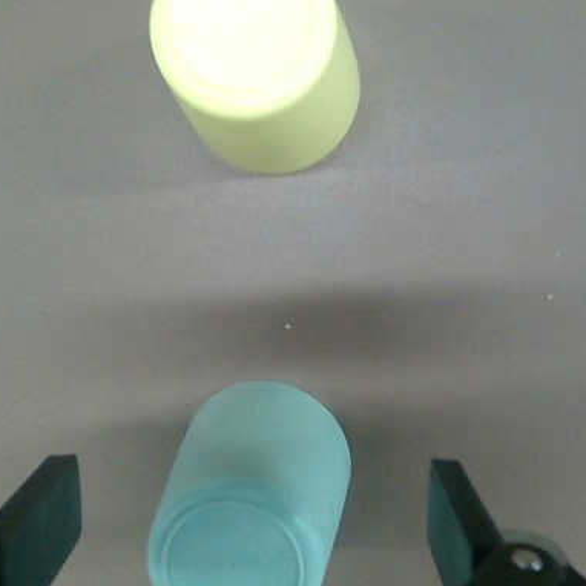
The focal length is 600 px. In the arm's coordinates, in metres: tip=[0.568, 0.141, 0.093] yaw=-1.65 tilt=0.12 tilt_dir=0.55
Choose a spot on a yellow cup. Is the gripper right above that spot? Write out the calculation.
Yellow cup: pixel (253, 52)
Where the gripper would land: (283, 410)
Offset right in the picture ≈ -0.003 m
Offset up in the picture ≈ 0.120 m
Picture right, in the arm's axes = (cos(yaw), sin(yaw)) = (cos(-1.65), sin(-1.65)) = (-0.079, -0.997)
Picture up, in the arm's axes = (-sin(yaw), cos(yaw)) = (0.997, -0.079)
Move = offset right · picture right + offset up · picture up = -0.003 · (-0.079, -0.997) + 0.120 · (0.997, -0.079) = (0.120, -0.006) m
New position = tip + move = (0.568, 0.141) + (0.120, -0.006) = (0.688, 0.135) m
Length of the move = √(0.120² + (-0.006)²) = 0.120 m
Lined up (within 0.02 m)? 0.120 ≥ 0.02, so no
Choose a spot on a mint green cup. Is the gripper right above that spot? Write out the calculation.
Mint green cup: pixel (246, 520)
Where the gripper would land: (283, 410)
Offset right in the picture ≈ -0.007 m
Offset up in the picture ≈ -0.019 m
Picture right, in the arm's axes = (cos(yaw), sin(yaw)) = (cos(-1.65), sin(-1.65)) = (-0.079, -0.997)
Picture up, in the arm's axes = (-sin(yaw), cos(yaw)) = (0.997, -0.079)
Move = offset right · picture right + offset up · picture up = -0.007 · (-0.079, -0.997) + (-0.019) · (0.997, -0.079) = (-0.018, 0.008) m
New position = tip + move = (0.568, 0.141) + (-0.018, 0.008) = (0.550, 0.149) m
Length of the move = √((-0.018)² + 0.008²) = 0.01970 m
Lined up (within 0.02 m)? 0.01970 < 0.02, so yes
